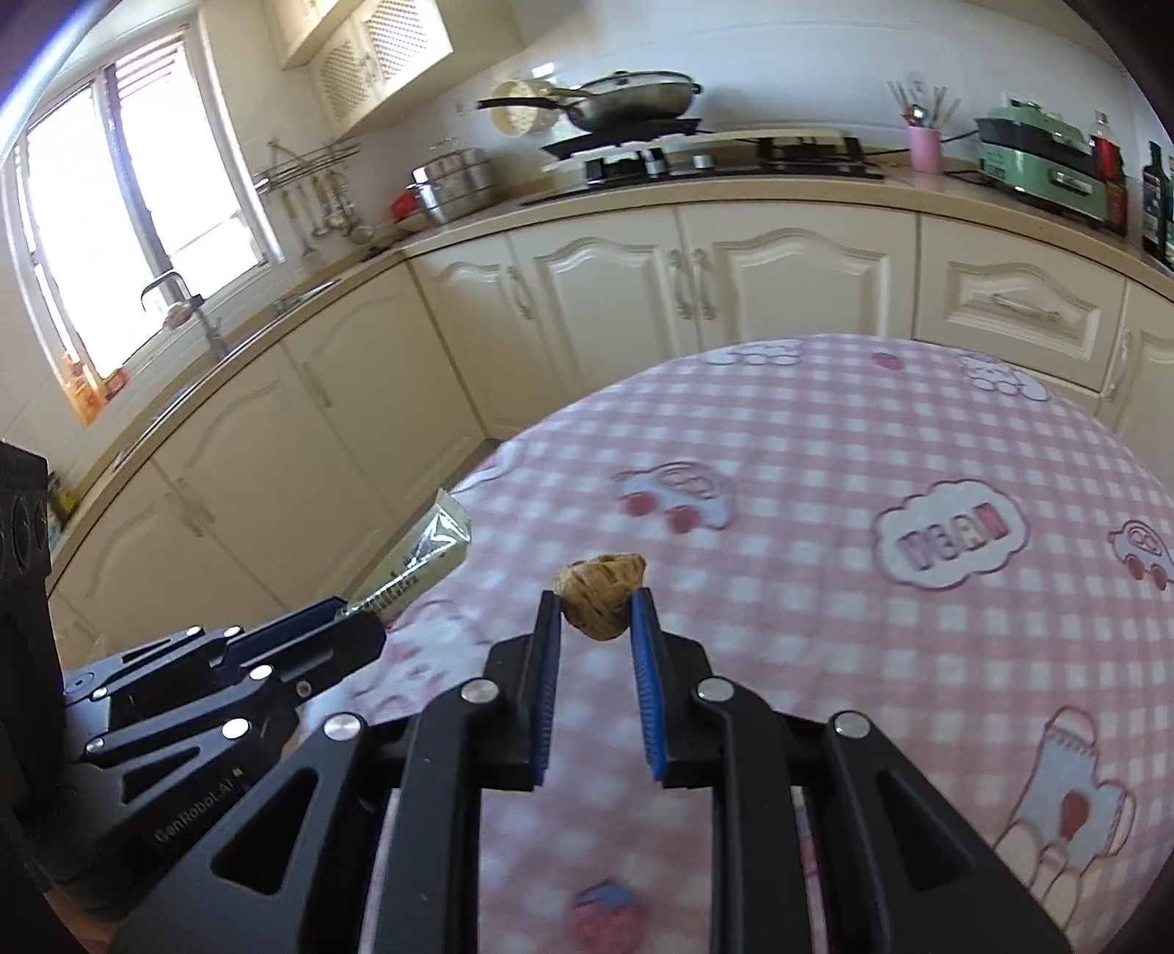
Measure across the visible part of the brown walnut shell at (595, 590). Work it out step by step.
Physical size ≈ 2.5 cm
Endpoints: (583, 633), (607, 554)
Size in pixels = sqrt((607 - 583)^2 + (633 - 554)^2) = 83 px
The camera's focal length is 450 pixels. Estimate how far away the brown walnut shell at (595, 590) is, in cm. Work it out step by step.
Distance = focal length * physical size / size in pixels = 450 * 2.5 / 83 = 13.6 cm
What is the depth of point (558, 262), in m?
0.878
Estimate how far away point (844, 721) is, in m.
0.067
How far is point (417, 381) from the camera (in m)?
1.245
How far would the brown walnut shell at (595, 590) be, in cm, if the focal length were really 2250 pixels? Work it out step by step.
Distance = focal length * physical size / size in pixels = 2250 * 2.5 / 83 = 67.8 cm
